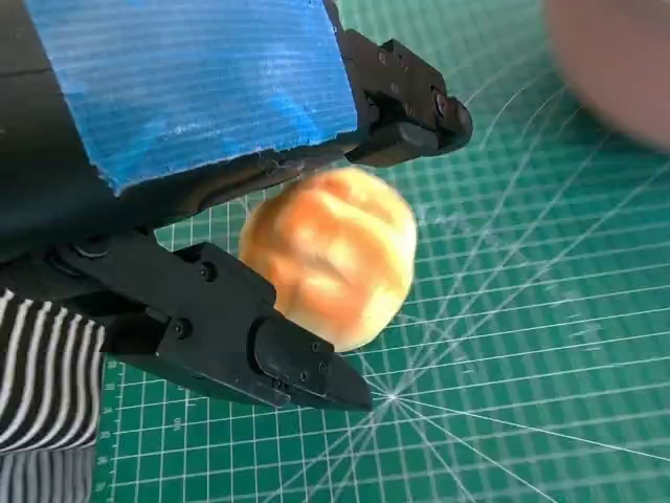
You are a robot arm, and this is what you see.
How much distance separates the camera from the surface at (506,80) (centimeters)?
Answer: 24 centimeters
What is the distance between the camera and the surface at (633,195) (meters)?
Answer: 0.20 meters
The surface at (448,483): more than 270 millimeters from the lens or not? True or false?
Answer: false
